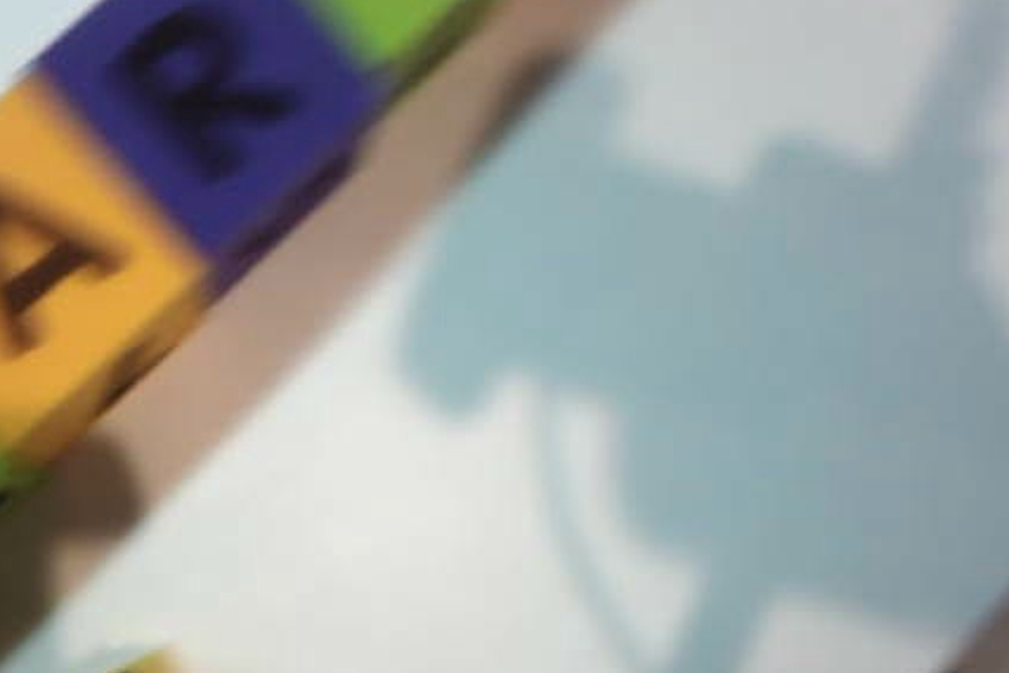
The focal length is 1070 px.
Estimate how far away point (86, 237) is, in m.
0.184
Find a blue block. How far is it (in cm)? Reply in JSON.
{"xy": [209, 81], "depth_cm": 18.7}
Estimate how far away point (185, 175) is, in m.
0.186
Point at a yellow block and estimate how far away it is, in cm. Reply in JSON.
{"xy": [20, 270], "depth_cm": 18.3}
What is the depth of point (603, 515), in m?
0.268
